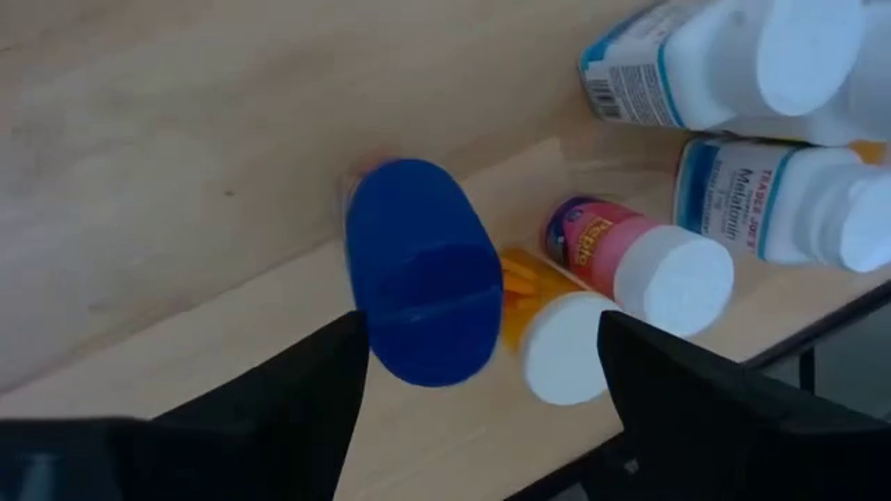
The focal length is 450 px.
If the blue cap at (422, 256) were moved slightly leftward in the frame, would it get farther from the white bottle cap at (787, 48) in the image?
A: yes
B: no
A
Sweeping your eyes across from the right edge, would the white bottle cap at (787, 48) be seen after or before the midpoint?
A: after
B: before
B
